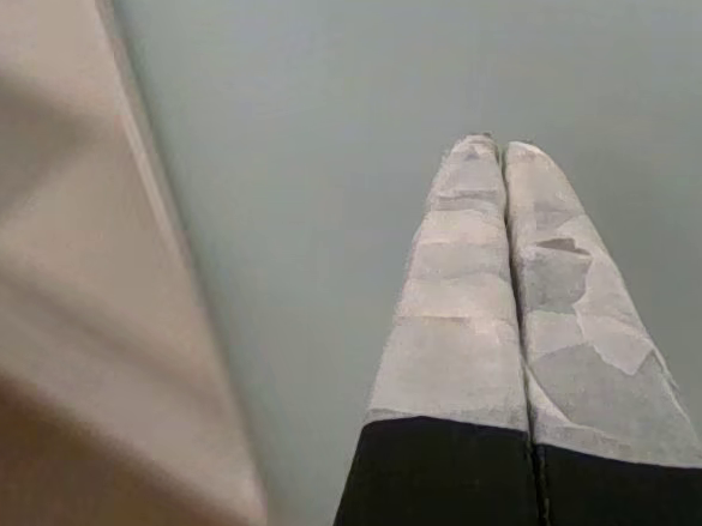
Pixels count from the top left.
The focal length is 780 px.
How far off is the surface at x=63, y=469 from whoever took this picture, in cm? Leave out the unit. 97.5
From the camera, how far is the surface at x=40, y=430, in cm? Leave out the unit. 99.7
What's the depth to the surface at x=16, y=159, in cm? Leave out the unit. 99.9
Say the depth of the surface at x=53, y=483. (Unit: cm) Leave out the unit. 96.5
